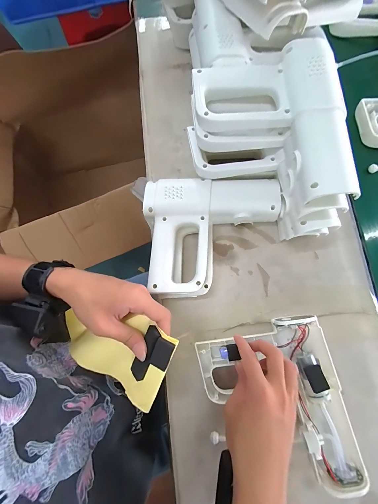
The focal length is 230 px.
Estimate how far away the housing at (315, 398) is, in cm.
32.2
